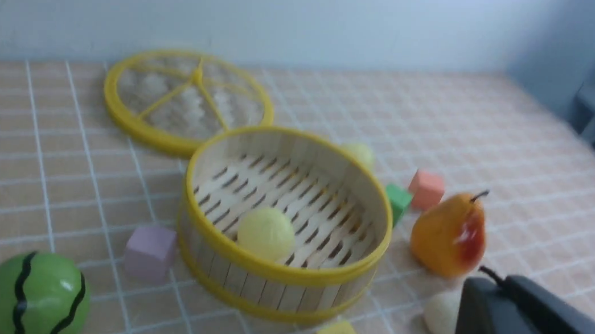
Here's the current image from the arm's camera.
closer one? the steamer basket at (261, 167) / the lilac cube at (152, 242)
lilac cube
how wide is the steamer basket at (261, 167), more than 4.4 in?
yes
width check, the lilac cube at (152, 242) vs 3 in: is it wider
no
